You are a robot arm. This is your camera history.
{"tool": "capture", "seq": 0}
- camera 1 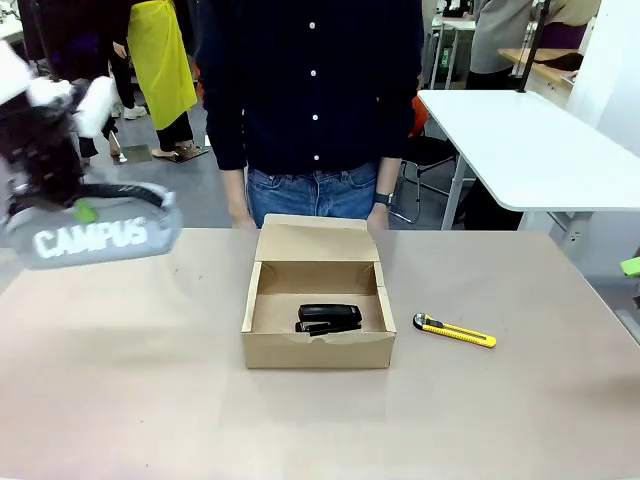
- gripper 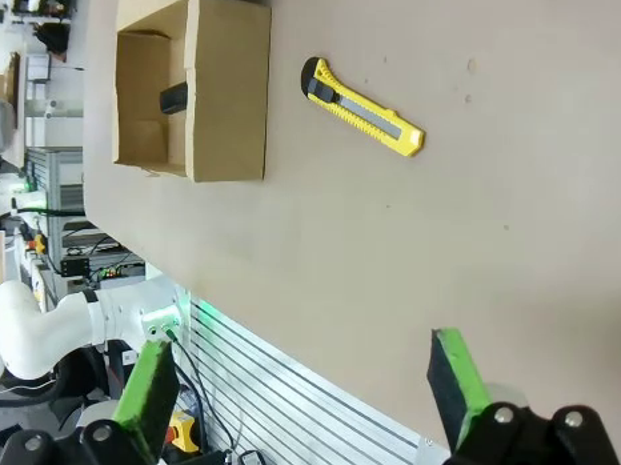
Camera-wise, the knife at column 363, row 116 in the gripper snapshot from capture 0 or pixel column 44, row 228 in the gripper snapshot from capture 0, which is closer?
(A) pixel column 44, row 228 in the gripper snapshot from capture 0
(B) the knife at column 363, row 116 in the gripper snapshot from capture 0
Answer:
B
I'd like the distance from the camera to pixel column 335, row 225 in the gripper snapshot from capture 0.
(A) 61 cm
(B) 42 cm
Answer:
B
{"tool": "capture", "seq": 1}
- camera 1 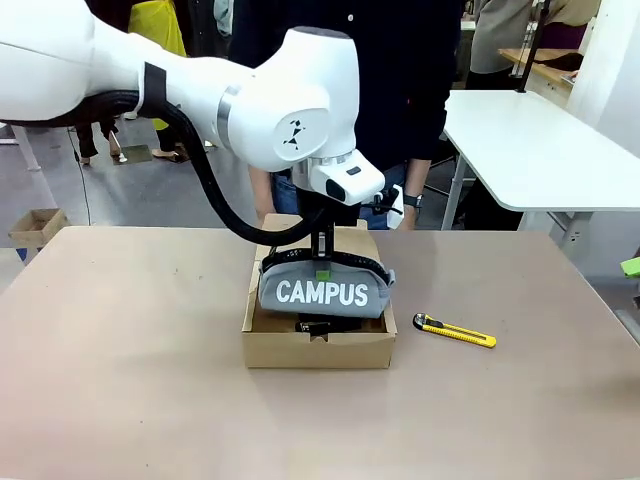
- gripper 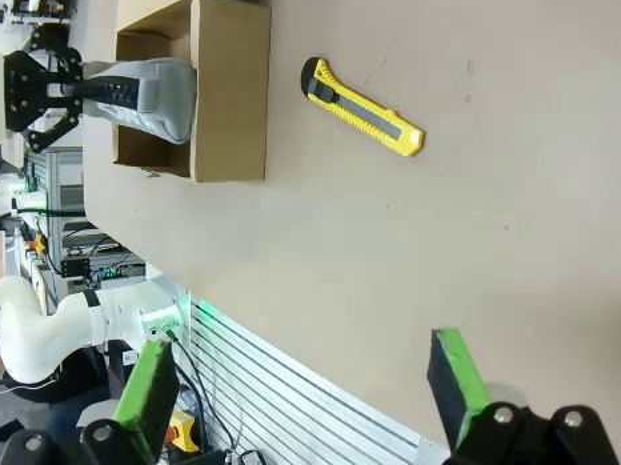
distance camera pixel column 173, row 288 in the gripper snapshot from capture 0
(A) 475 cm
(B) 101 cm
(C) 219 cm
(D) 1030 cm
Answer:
B
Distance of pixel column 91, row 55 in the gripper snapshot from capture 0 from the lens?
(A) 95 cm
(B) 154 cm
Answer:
A
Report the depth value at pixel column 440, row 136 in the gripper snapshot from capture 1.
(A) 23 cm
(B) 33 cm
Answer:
B
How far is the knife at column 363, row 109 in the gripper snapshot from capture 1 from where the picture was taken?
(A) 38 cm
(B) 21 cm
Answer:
A
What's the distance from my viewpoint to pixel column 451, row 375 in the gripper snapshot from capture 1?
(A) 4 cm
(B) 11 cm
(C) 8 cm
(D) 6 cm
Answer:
B
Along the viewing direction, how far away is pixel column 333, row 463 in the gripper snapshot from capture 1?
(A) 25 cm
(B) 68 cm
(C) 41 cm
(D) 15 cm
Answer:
B
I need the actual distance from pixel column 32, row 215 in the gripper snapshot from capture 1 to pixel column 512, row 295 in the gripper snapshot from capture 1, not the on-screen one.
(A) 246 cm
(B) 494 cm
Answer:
A
